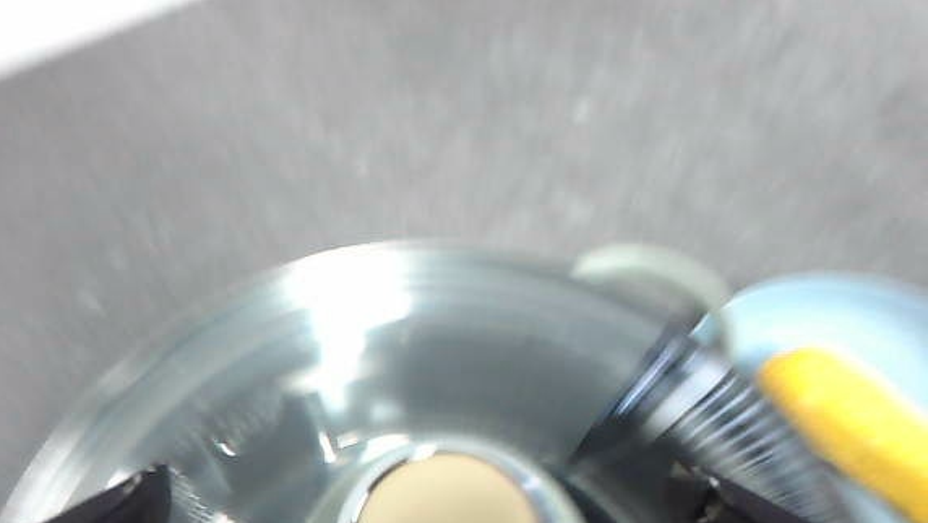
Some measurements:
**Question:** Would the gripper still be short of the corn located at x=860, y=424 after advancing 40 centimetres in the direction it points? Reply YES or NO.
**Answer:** NO

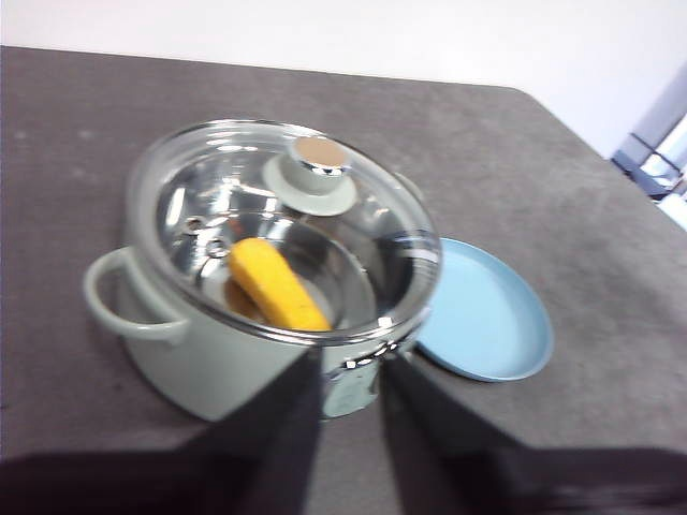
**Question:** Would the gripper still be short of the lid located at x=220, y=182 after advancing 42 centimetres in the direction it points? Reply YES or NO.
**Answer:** NO

